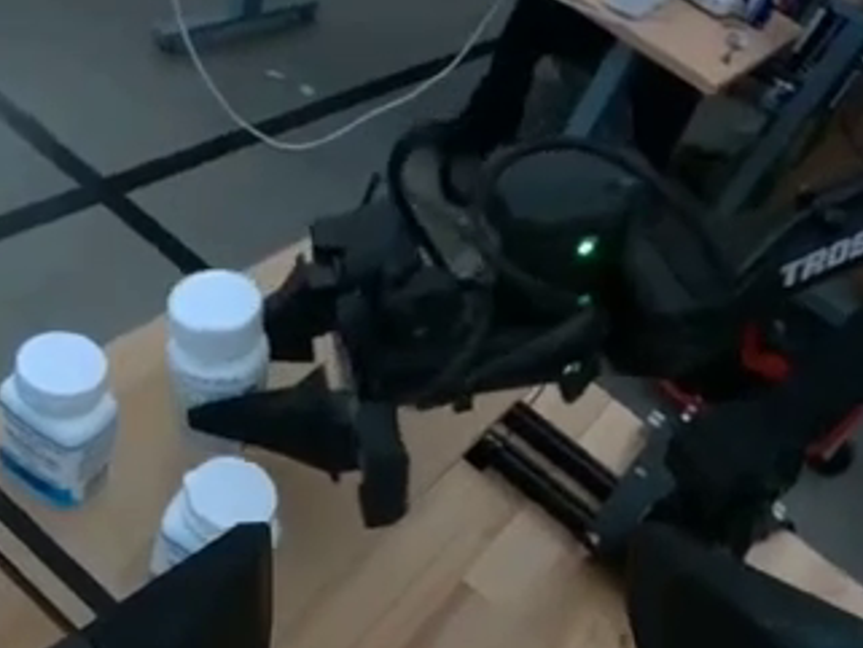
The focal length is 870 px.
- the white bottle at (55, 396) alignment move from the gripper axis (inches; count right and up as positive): -6, -3
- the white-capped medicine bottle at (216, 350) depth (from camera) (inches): 17
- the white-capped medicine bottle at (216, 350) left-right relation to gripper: left
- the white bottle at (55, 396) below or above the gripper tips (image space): above
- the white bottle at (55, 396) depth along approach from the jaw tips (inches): 11
